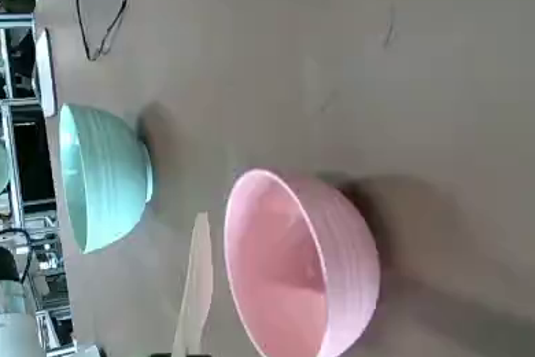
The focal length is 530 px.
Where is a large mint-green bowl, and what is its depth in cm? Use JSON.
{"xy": [106, 161], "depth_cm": 63.1}
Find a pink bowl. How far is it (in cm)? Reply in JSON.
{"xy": [301, 256], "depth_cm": 35.1}
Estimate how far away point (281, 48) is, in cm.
37.1
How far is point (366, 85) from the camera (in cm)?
29.4
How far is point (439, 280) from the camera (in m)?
0.262
